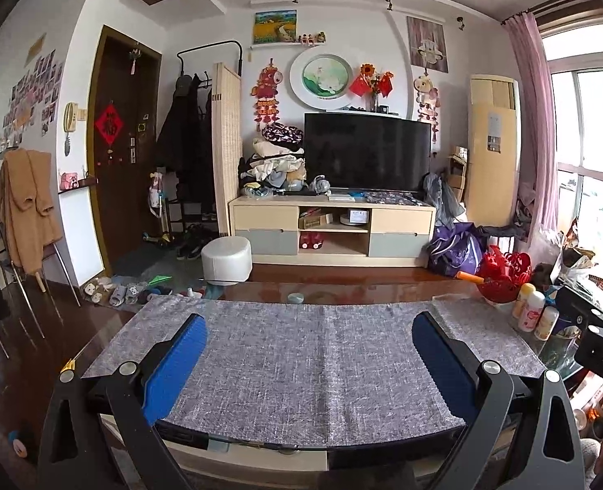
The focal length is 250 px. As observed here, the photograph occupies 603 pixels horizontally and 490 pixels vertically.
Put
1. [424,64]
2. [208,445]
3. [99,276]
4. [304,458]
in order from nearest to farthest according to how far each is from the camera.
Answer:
[208,445]
[304,458]
[99,276]
[424,64]

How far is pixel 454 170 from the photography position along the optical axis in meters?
1.759

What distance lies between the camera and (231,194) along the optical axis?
1.817 m

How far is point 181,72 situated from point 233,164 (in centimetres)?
124.6

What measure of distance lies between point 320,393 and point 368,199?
1.557 m

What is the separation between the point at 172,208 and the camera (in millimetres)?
2161

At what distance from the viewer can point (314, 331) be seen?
22.01 inches

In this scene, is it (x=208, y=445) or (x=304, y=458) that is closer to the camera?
(x=208, y=445)

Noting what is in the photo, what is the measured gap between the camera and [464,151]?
5.508 feet

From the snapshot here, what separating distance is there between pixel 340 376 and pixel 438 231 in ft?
5.439

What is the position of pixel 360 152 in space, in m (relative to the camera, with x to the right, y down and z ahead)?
(0.477, -0.759, 1.943)

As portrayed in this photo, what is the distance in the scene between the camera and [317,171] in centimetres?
199.4

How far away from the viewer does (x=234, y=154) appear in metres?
1.830

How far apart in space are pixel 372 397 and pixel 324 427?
105 mm

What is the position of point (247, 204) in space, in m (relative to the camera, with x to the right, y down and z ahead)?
(-0.381, -0.284, 1.735)

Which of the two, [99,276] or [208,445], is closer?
[208,445]

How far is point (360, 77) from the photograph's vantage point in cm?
177.3
